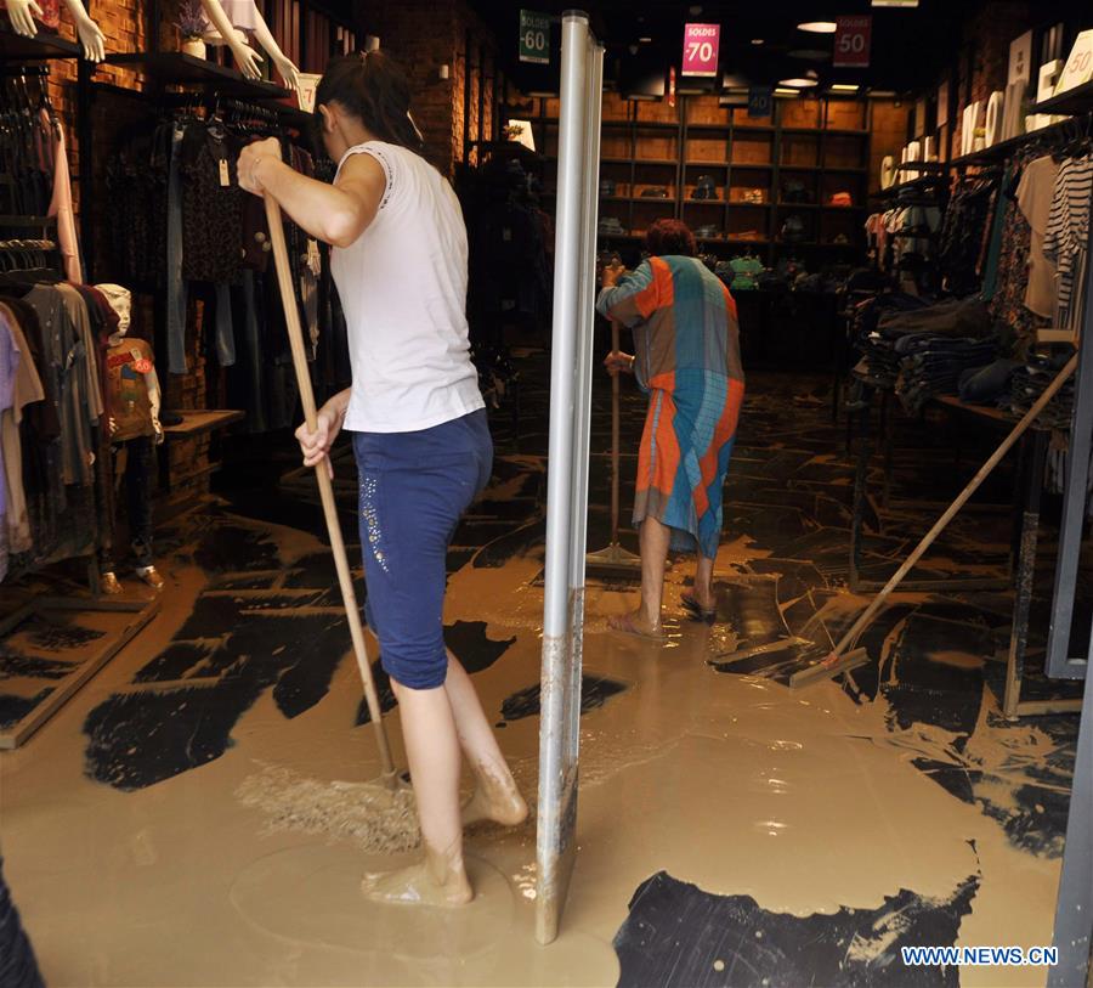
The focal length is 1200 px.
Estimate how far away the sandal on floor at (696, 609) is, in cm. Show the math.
Endpoints: (680, 599), (715, 620)
True size ≈ 16.4 cm
Size in the image = √((715 - 680)² + (620 - 599)²) = 41 px
Distance = focal length × true size / size in the image = 1200 × 16.4 / 41 = 480.0 cm
